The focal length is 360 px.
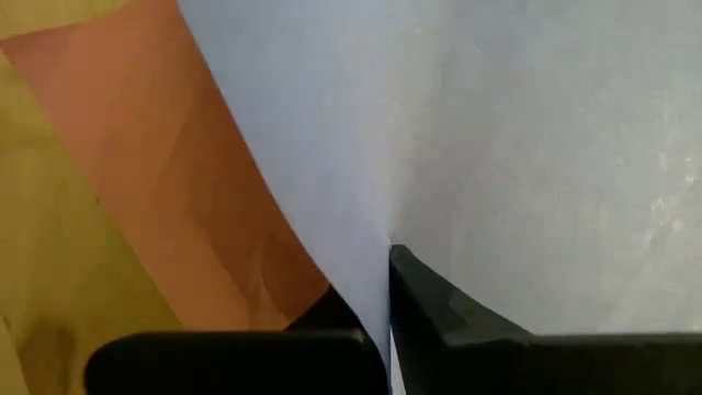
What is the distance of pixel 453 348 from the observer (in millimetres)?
53

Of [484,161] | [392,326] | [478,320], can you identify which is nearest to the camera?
[478,320]

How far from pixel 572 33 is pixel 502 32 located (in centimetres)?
2.7

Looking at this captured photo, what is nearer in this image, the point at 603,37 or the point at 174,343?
the point at 174,343

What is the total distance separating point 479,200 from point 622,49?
0.077 meters

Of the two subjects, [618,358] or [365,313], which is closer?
[618,358]

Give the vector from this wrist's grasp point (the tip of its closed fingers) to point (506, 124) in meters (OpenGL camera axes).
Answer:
(0.039, 0.043, -0.005)

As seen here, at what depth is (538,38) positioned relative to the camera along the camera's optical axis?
0.116m

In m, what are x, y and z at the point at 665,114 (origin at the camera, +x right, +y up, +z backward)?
(0.116, 0.031, -0.130)

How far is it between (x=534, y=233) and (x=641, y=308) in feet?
0.172

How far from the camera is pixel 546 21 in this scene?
0.383ft

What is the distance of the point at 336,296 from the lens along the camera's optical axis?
0.071 meters

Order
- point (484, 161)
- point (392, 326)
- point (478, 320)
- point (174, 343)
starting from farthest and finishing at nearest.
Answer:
point (484, 161) > point (392, 326) > point (478, 320) > point (174, 343)

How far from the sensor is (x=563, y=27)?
119 mm

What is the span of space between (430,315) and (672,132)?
0.133 meters

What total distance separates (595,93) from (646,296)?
0.245 feet

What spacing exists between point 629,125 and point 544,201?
45 millimetres

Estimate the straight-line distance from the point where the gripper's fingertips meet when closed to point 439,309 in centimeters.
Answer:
4.4

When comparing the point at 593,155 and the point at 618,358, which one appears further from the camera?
the point at 593,155

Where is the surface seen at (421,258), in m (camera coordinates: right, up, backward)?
(0.024, -0.020, -0.120)

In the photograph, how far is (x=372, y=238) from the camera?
0.119 metres

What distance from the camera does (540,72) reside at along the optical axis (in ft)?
0.381

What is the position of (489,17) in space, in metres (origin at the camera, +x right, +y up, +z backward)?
(0.044, 0.058, -0.112)

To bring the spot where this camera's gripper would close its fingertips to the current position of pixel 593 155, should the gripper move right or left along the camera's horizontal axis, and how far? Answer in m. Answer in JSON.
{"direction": "right", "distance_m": 0.073}

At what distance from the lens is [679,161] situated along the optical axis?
131 mm

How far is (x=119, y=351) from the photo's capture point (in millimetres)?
34
